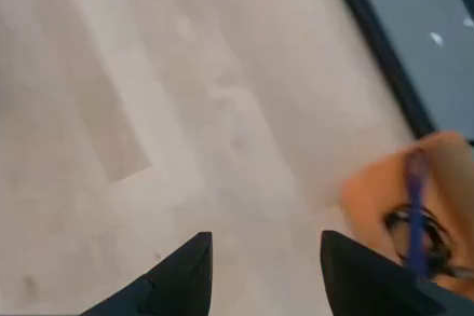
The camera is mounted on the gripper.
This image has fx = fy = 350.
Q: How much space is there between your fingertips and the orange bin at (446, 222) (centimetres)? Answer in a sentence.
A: I estimate 38.0 centimetres.
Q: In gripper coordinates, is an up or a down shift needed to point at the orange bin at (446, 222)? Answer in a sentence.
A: Go down.
